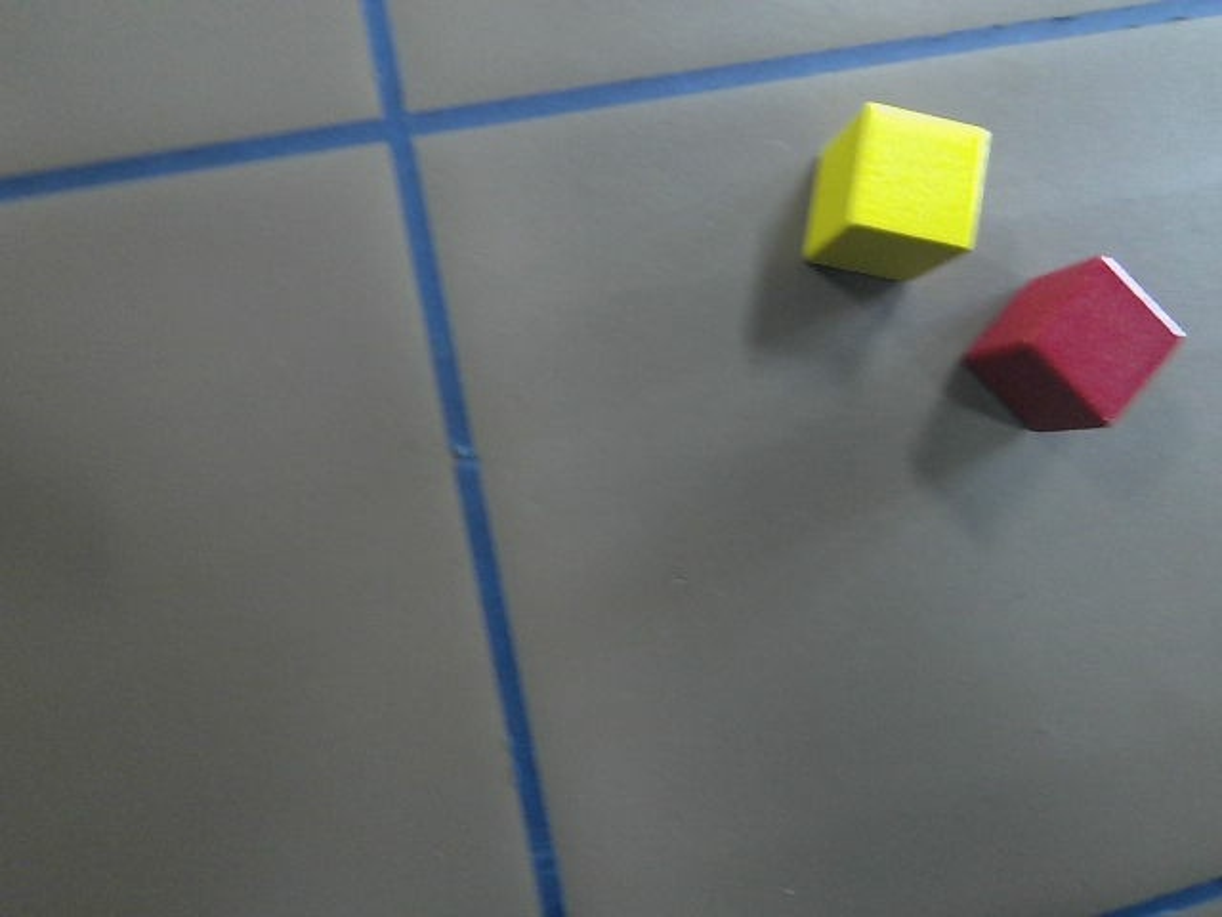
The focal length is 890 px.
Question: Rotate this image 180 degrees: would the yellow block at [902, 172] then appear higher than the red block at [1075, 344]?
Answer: no

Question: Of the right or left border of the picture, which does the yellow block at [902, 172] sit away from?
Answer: left

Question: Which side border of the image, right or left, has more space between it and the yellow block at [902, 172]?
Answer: left

